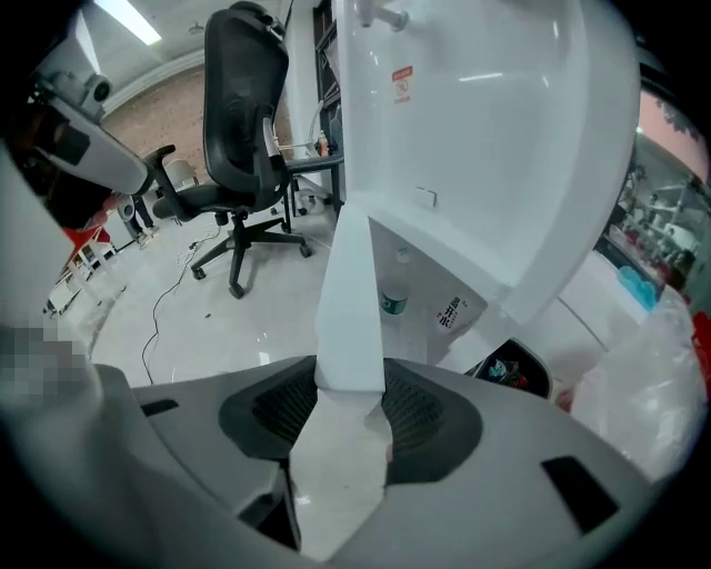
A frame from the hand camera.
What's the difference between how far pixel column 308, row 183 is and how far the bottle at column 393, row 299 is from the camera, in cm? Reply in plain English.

Compared with the bottle at column 393, row 299, pixel column 308, row 183 is farther from the lens by 139.0 cm.

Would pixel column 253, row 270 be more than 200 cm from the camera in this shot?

nope

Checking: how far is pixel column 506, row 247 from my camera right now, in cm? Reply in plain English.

Seen from the camera, pixel column 506, row 247 lies at a depth of 10.0 cm.

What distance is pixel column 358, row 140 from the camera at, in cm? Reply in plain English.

The camera sees pixel column 358, row 140 at a depth of 19.7 cm.

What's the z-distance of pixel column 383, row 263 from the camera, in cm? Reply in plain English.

The distance between the camera and pixel column 383, row 263 comes out to 36.7 cm.

